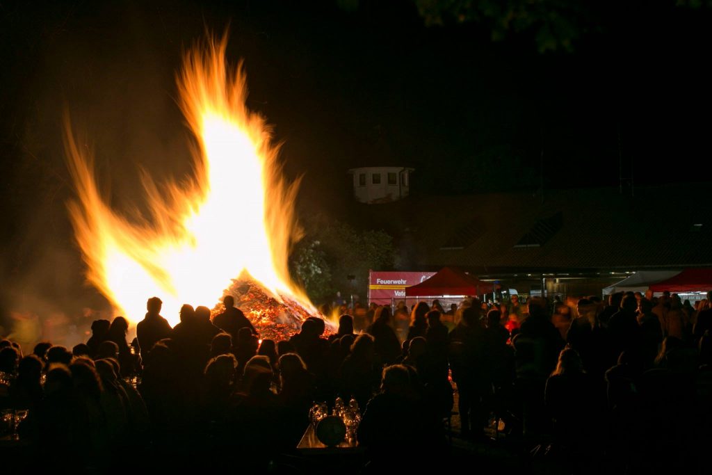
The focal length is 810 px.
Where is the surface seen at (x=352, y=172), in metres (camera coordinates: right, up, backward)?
(-0.22, 4.66, -57.62)

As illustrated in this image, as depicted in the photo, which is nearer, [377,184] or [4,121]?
[4,121]

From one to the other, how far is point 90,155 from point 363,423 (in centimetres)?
2297

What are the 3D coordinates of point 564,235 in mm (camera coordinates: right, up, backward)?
(11369, 114, -44125)

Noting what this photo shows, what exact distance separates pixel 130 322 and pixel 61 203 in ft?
28.2

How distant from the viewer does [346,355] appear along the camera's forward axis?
10.6 meters

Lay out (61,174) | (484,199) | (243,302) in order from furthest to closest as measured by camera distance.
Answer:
(484,199) → (61,174) → (243,302)

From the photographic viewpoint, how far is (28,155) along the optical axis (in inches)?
970

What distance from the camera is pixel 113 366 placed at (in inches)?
320

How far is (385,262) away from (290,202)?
29.6 ft

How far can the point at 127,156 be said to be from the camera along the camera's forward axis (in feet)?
92.5

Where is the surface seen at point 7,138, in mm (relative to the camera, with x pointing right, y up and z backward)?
(-10374, 2938, -24047)

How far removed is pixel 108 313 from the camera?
2534 cm

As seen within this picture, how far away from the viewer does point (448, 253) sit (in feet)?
152

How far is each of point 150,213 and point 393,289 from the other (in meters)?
9.16

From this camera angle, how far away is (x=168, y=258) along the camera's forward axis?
1945 centimetres

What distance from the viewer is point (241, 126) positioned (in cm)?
2078

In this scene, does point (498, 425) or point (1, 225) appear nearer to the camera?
point (498, 425)

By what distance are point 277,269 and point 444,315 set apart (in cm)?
589

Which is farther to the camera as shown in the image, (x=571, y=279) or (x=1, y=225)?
(x=571, y=279)

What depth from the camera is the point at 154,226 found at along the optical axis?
2198 centimetres

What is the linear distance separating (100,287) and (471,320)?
46.9 ft

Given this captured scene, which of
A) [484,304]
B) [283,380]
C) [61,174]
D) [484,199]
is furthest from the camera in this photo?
[484,199]
